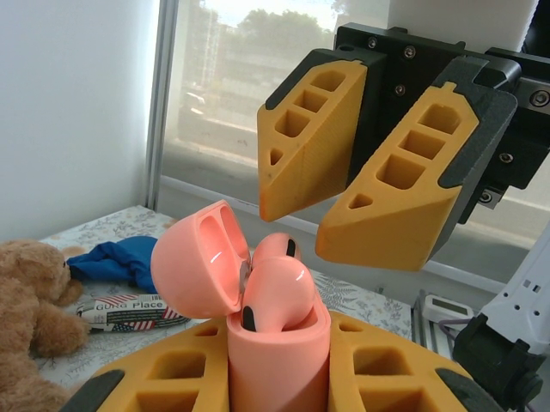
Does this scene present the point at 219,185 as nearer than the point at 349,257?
No

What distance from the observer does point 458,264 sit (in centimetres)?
76.5

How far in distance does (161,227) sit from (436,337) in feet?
2.04

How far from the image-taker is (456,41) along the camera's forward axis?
13.1 cm

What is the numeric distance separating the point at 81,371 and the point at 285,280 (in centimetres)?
45.2

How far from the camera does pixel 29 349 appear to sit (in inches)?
16.23

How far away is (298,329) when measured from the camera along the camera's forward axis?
0.07 meters

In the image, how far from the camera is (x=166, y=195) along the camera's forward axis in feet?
3.21

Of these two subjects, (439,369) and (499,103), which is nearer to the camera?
(439,369)

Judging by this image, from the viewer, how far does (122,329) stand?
1.542ft

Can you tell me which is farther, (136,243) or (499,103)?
(136,243)

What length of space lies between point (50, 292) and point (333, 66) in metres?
0.49

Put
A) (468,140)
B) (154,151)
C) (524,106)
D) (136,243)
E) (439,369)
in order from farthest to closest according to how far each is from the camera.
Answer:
(154,151) → (136,243) → (524,106) → (468,140) → (439,369)

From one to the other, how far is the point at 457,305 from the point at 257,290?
2.404ft

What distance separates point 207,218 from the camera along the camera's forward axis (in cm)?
8.0

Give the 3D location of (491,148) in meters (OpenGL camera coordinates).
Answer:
(0.063, 0.016, -0.095)

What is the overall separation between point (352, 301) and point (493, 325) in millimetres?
292

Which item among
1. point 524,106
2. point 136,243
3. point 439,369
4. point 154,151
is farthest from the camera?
point 154,151

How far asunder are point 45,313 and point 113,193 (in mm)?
468

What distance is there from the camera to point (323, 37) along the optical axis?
2.421 feet

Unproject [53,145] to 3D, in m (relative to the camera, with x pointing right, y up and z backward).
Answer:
(-0.427, 0.119, -0.657)

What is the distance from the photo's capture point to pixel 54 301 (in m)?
0.48

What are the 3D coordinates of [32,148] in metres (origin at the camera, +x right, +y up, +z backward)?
(-0.443, 0.108, -0.620)
